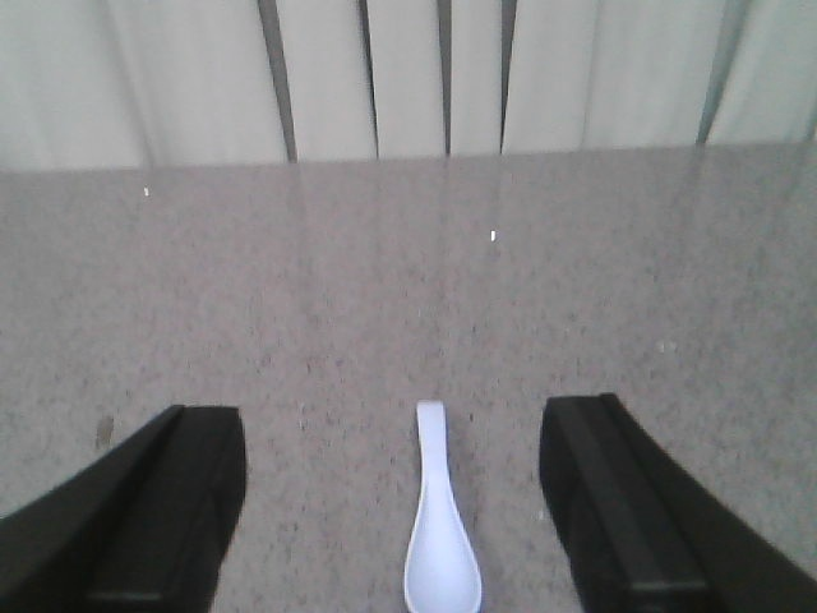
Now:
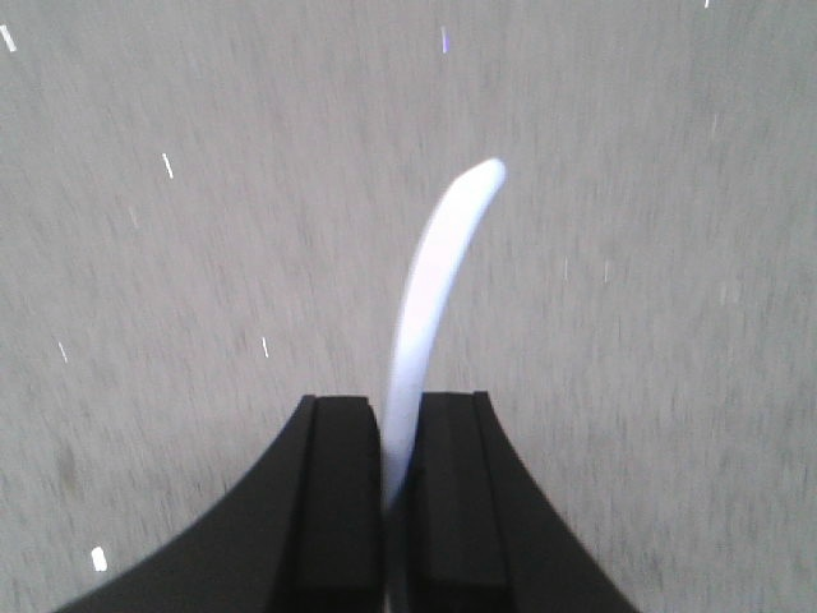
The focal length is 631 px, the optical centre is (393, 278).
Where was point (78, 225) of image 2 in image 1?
[147, 278]
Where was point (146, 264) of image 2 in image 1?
[197, 303]
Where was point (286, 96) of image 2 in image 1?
[324, 211]
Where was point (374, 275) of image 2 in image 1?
[382, 318]
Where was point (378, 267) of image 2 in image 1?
[386, 313]
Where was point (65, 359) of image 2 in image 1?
[119, 359]
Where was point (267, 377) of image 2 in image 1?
[286, 379]
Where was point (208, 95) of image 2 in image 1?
[264, 207]
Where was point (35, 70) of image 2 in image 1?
[132, 188]
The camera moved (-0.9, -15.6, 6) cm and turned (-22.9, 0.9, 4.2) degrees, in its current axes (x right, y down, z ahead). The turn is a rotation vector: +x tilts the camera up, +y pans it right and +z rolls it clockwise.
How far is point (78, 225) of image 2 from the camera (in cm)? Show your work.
In image 1: (147, 278)
Lens distortion: small
Without the rotation = (147, 278) rotated by (22.9, -0.9, -4.2) degrees = (106, 32)
Disparity in y = 32 − 225 = -193 px
Pixels from centre = 32 − 278 = -246 px
Depth = (focal length × move down − pixels from centre × move ahead) ÷ disparity = (631 × (-15.6) − (-246) × 6) ÷ (-193) = (-9843.6 − (-1476)) ÷ (-193) = -8367.6 ÷ (-193) = 43.4 cm
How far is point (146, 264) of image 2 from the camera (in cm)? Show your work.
In image 1: (197, 303)
Lens distortion: small
Without the rotation = (197, 303) rotated by (22.9, -0.9, -4.2) degrees = (166, 56)
Disparity in y = 56 − 264 = -208 px
Pixels from centre = 56 − 278 = -222 px
Depth = (focal length × move down − pixels from centre × move ahead) ÷ disparity = (631 × (-15.6) − (-222) × 6) ÷ (-208) = (-9843.6 − (-1332)) ÷ (-208) = -8511.6 ÷ (-208) = 40.9 cm
